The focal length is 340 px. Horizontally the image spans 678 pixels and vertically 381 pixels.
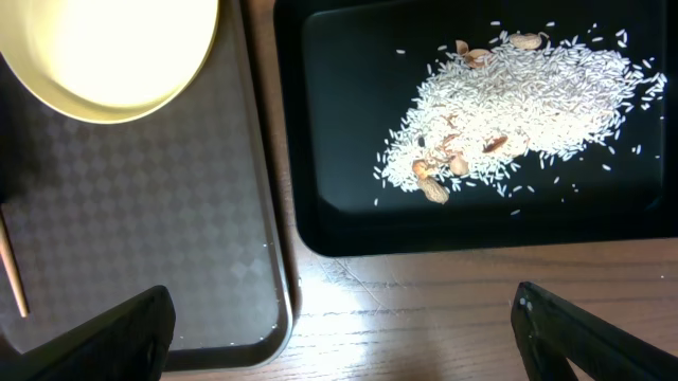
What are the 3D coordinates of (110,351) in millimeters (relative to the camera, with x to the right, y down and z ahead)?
(-48, 35, 73)

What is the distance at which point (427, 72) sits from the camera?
0.820 feet

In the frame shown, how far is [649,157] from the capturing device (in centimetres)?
24.1

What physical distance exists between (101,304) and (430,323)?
29.0 centimetres

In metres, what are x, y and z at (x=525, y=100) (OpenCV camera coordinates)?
(0.136, -0.063, 0.243)

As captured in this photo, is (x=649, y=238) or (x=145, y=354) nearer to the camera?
(x=145, y=354)

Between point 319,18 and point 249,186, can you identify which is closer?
point 319,18

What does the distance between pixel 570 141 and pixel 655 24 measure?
0.297ft

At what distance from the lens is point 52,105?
0.27 m

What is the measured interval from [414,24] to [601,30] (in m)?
0.13

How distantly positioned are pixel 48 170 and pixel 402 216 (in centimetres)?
30.4

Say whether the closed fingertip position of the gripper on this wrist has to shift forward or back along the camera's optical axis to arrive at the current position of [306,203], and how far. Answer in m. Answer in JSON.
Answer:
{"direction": "forward", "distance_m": 0.168}

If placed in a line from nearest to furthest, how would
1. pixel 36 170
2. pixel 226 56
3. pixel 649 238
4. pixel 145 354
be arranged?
pixel 145 354, pixel 649 238, pixel 226 56, pixel 36 170

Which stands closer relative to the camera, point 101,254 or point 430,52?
point 430,52

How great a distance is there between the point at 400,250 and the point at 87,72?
0.29 metres

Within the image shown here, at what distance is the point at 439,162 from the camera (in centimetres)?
25.6

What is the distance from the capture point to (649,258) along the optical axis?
252 mm

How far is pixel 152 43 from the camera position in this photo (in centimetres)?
26.9

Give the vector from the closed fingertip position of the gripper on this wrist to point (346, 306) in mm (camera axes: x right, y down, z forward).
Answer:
(9, 62, 189)

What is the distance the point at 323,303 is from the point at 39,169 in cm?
27.1

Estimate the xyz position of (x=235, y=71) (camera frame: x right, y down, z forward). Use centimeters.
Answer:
(-7.8, -9.1, 26.6)

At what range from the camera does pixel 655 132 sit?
239mm

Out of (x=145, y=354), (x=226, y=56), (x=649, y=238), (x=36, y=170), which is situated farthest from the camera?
(x=36, y=170)

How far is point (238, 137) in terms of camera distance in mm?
273

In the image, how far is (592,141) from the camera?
243 mm

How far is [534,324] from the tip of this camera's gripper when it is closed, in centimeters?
5.0

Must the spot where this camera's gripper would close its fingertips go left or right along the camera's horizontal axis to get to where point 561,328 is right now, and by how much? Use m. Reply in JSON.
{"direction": "right", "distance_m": 0.049}
